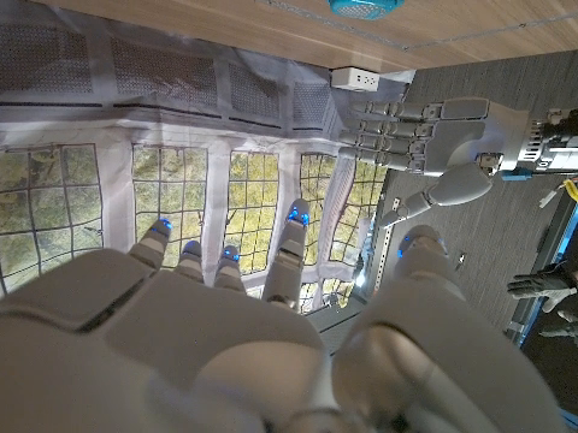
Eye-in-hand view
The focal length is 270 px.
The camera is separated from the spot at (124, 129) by 0.491 m.
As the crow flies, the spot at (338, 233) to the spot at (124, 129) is 0.794 m.
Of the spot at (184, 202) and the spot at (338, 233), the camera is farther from the spot at (338, 233).
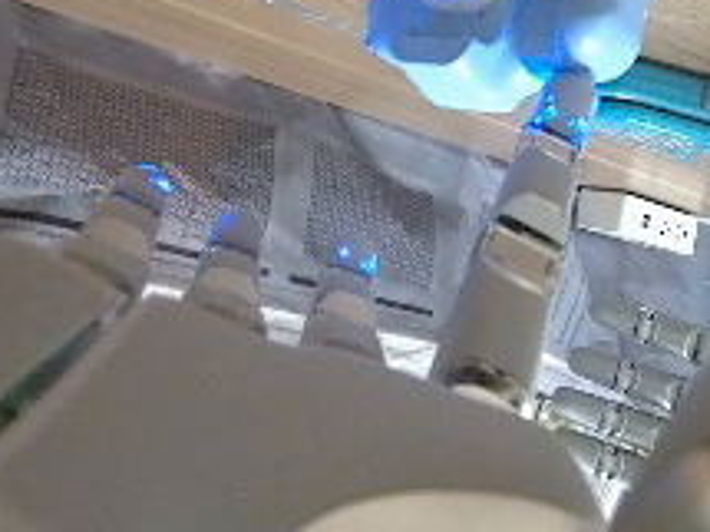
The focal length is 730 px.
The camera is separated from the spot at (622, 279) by 0.909 m.
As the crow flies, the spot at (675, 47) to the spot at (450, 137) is 0.408 m.
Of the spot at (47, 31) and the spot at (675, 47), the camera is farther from the spot at (47, 31).
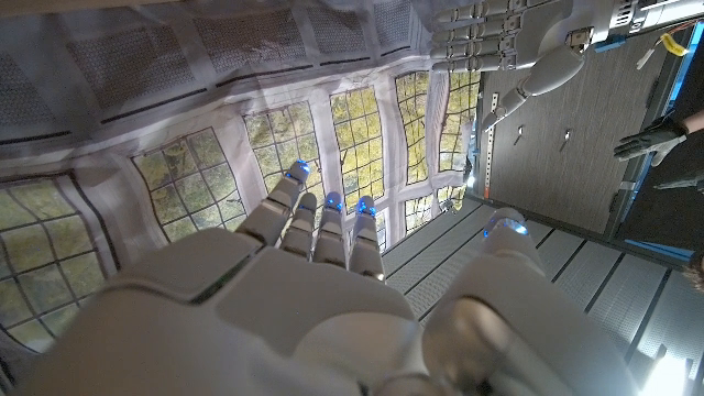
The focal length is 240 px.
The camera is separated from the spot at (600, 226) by 1.645 m.
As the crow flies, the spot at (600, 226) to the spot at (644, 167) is 0.426 m.
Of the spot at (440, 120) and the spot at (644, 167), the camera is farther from the spot at (644, 167).
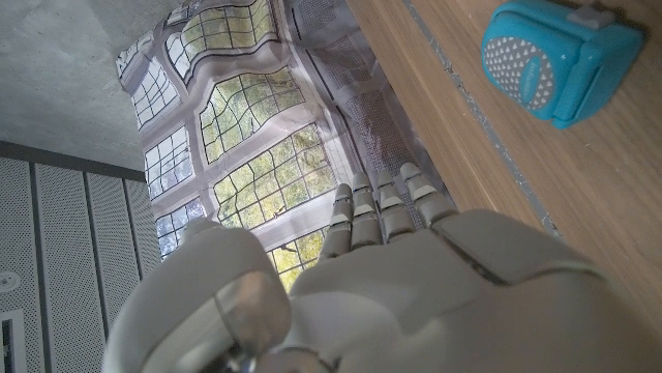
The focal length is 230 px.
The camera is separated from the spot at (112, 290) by 1.128 m.
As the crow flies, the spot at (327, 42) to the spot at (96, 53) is 0.896 m.
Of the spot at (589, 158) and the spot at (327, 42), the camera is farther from the spot at (327, 42).
